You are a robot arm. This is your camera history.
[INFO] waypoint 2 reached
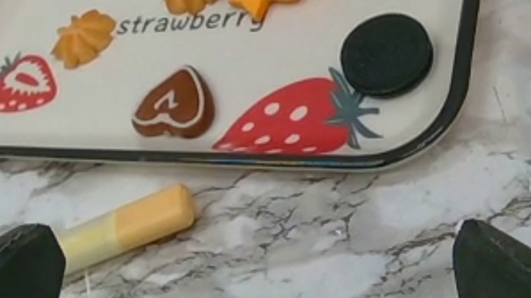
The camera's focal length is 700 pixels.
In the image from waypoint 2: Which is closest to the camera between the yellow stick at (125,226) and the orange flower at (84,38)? the yellow stick
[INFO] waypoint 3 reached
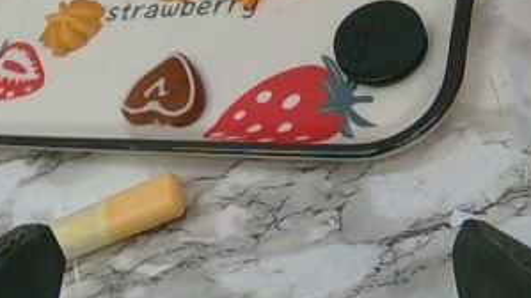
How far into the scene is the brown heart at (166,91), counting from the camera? roughly 37.7 centimetres
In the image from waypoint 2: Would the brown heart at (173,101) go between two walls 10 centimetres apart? yep
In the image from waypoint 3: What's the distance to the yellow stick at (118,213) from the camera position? roughly 34.3 centimetres
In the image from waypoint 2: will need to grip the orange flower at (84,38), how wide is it roughly 4.3 centimetres
